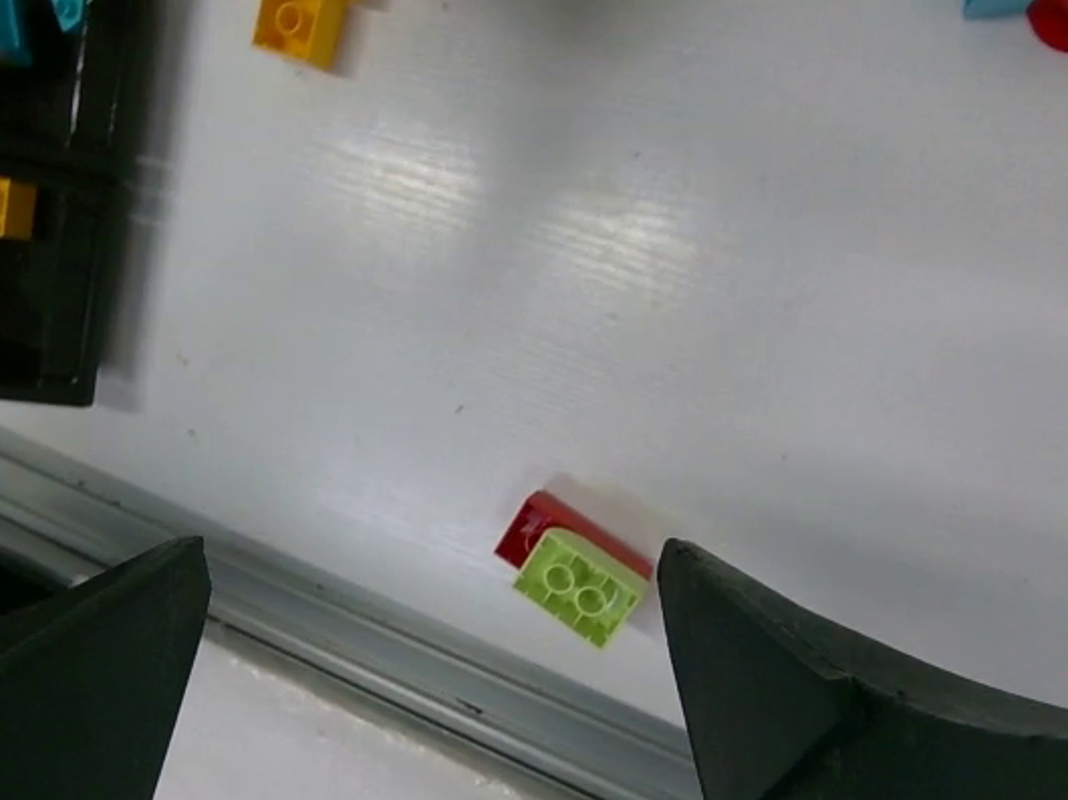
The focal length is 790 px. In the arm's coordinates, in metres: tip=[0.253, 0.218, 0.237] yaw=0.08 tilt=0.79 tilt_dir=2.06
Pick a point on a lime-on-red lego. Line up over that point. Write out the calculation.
Lime-on-red lego: at (581, 579)
Going straight down, the gripper lands at: (638, 427)
Gap right in the image ≈ -0.015 m
Gap up in the image ≈ -0.062 m
Image right, in the arm's axes = (cos(yaw), sin(yaw)) = (cos(0.08), sin(0.08)) = (0.997, 0.080)
Image up, in the arm's axes = (-sin(yaw), cos(yaw)) = (-0.080, 0.997)
Move = gap right · image right + gap up · image up = -0.015 · (0.997, 0.080) + (-0.062) · (-0.080, 0.997) = (-0.010, -0.063) m
New position = tip + move = (0.253, 0.218) + (-0.010, -0.063) = (0.243, 0.155) m
Distance to move = √((-0.010)² + (-0.063)²) = 0.064 m
Already lined up (within 0.02 m)? 0.064 ≥ 0.02, so no
